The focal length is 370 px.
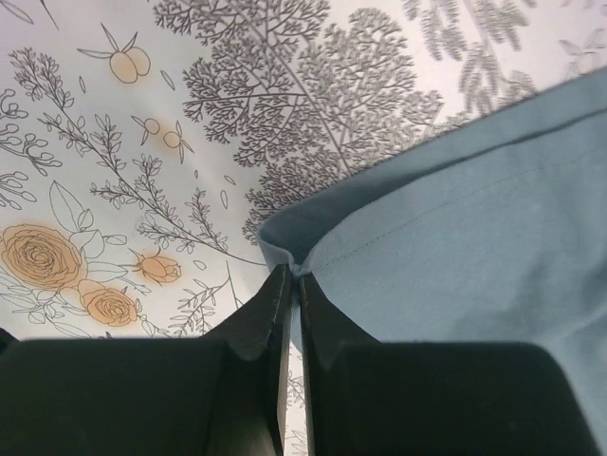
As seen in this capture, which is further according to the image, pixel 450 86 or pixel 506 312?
pixel 506 312

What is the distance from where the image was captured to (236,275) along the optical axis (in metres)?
0.19

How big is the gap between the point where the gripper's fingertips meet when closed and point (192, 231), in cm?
5.6

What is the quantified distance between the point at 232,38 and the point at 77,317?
0.539 feet

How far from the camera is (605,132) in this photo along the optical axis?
15.4 centimetres

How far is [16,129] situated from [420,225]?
176 mm

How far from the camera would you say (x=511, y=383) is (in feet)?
0.10

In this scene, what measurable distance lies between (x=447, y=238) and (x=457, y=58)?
8.0 centimetres

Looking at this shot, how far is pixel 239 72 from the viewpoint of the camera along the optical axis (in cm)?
13.9

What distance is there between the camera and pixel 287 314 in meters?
0.10

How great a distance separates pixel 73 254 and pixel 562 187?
0.758 ft

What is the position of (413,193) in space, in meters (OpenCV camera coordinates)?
(0.053, -0.017, 0.166)

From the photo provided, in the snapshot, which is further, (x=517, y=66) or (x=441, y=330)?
(x=441, y=330)

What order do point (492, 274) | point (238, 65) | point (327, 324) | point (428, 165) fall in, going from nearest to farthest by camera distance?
point (327, 324) → point (238, 65) → point (428, 165) → point (492, 274)

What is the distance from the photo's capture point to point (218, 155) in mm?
155

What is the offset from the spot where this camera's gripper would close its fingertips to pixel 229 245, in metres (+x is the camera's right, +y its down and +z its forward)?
(-0.030, -0.011, 0.029)

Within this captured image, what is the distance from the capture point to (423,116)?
15.0 centimetres

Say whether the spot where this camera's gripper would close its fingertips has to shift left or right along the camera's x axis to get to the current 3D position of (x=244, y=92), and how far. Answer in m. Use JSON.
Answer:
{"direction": "left", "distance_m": 0.019}

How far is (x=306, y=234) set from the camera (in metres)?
0.17

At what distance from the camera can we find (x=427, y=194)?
0.17 metres

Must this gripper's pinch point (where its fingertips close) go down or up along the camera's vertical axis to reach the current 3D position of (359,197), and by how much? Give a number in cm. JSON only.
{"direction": "up", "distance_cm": 3.3}

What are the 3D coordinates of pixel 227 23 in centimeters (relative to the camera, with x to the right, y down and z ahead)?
(-2.4, -7.3, 13.0)

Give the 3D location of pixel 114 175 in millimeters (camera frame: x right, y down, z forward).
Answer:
(-78, -24, 158)

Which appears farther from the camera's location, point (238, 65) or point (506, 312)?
point (506, 312)

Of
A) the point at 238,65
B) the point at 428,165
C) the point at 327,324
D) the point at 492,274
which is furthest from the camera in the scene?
the point at 492,274

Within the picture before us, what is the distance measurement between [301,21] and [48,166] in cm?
11.8

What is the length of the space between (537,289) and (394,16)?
0.15 metres
